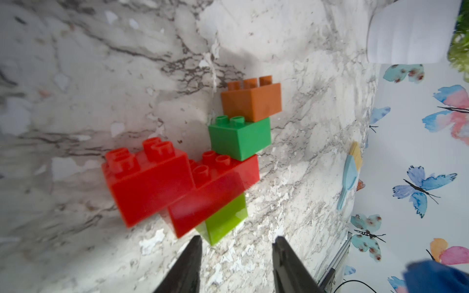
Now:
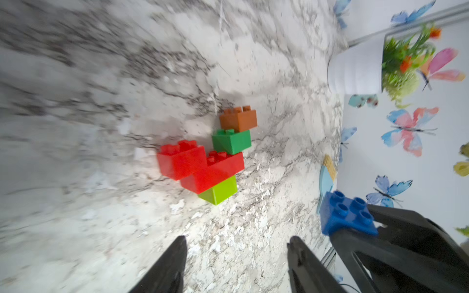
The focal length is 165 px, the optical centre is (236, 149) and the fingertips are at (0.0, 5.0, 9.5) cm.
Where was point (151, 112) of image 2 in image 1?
[81, 86]
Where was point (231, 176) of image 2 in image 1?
[239, 194]
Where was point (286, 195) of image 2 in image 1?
[307, 196]
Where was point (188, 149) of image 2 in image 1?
[157, 162]
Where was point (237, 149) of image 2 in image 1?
[249, 152]
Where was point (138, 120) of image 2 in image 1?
[50, 103]
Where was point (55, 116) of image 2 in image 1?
out of view
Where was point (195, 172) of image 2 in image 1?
[172, 204]
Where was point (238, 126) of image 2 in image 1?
[252, 112]
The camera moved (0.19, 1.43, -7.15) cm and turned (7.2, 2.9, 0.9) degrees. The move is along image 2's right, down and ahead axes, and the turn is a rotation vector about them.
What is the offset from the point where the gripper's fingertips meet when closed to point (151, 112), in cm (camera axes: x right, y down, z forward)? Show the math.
In image 1: (81, 86)
Lens distortion: small
Corrected for the turn = (81, 86) rotated by (-7.2, -2.9, -0.9) degrees = (70, 109)
Shift in x = 70 - 151 = -81 px
Pixels from centre = 70 - 236 = -166 px
Depth = (focal length · move right - pixels from centre · move ahead) / shift = (165 · 0.19 - (-166) · (-7.15)) / (-81) = (31.35 - 1186.9) / (-81) = -1155.55 / (-81) = 14.3 cm
Right of the camera ≈ -7.4 cm
Down from the camera ≈ -3.0 cm
From the fingertips = (right, down, depth) - fingertips = (-7.4, -3.0, 14.3) - (0.0, 5.0, 9.5) = (-7.4, -8.0, 4.8) cm
Would the fingertips close on that exact spot? no
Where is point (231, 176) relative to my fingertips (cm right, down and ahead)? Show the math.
In image 1: (239, 194)
Lens distortion: small
Corrected for the turn = (239, 194) rotated by (-7.2, -2.9, -0.9) degrees = (231, 217)
Shift in y = 217 - 176 = 41 px
Pixels from centre = 217 - 149 = 68 px
Depth = (focal length · move down - pixels from centre · move ahead) / shift = (165 · 1.43 - 68 · (-7.15)) / 41 = (235.95 - (-486.2)) / 41 = 722.15 / 41 = 17.6 cm
Right of the camera ≈ -0.5 cm
Down from the camera ≈ 2.7 cm
From the fingertips = (right, down, depth) - fingertips = (-0.5, 2.7, 17.6) - (0.0, 5.0, 9.5) = (-0.5, -2.3, 8.1) cm
Would the fingertips close on that exact spot? no
